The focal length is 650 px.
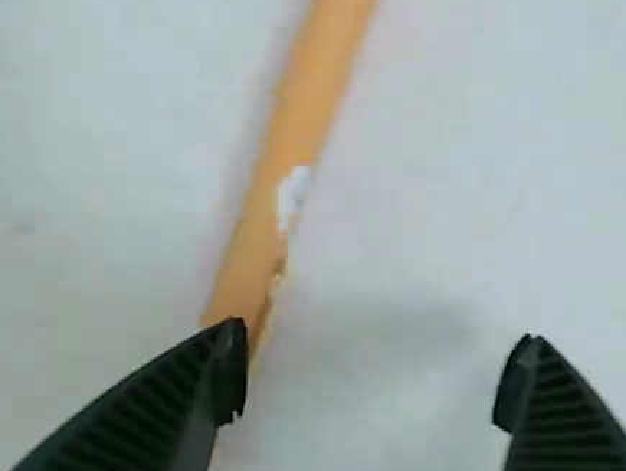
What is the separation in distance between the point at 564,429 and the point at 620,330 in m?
0.064

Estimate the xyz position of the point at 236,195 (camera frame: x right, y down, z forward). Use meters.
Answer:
(-0.017, -0.009, 0.145)

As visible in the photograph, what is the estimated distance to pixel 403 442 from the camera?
15.9 cm

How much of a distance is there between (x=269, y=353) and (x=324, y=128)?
0.054 m

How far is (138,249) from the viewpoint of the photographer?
147mm

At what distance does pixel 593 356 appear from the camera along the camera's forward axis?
15.4 cm

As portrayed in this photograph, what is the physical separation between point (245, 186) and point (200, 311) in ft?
0.104

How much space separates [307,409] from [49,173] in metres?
0.081

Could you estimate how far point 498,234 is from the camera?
0.484 feet

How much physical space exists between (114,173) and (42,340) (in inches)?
1.76

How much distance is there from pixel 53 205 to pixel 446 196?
0.088m

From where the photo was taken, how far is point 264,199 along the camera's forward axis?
14.1 centimetres

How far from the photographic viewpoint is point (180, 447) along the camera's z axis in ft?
0.322

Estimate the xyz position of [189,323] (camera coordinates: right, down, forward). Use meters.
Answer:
(-0.029, 0.021, 0.151)

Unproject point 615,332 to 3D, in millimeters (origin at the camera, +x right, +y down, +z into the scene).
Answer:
(69, 22, 153)

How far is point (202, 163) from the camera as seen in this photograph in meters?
0.142

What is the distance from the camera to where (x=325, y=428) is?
0.517 ft

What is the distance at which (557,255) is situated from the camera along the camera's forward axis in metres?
0.149
